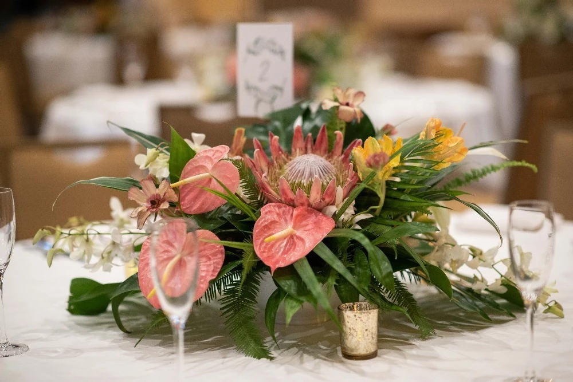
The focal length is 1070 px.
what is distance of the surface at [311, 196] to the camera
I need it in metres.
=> 1.35m
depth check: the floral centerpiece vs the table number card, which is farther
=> The table number card
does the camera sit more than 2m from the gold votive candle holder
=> No
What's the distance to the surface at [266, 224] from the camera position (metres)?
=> 1.33m
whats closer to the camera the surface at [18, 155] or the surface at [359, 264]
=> The surface at [359, 264]
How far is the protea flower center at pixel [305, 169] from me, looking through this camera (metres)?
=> 1.38m
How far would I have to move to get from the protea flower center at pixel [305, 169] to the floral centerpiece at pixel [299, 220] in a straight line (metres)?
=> 0.08m
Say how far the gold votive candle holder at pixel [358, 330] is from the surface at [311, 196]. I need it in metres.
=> 0.18m
